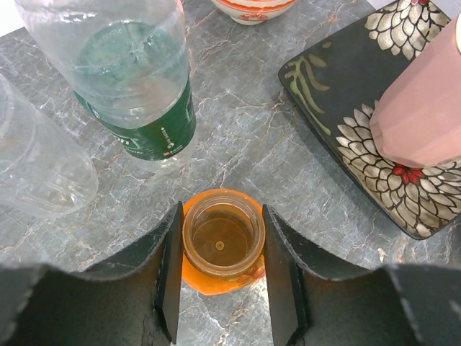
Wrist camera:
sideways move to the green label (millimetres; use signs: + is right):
-41
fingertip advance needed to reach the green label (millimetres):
43
